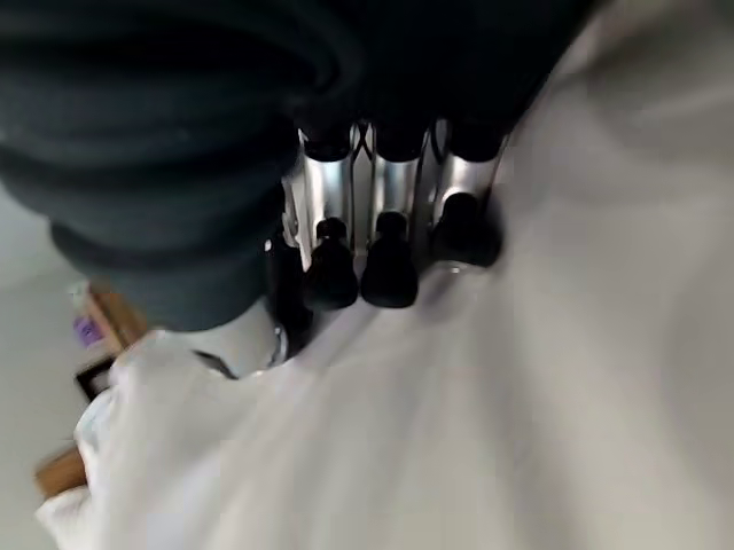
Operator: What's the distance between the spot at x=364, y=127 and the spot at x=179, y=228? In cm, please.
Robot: 5.0
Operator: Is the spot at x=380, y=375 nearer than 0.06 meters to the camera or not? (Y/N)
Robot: N.
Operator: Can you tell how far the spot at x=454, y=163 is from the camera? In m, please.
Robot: 0.088
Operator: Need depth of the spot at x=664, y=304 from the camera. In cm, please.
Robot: 7.8
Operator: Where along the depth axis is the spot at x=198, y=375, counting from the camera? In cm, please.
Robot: 19.5
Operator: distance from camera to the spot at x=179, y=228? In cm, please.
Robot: 6.9
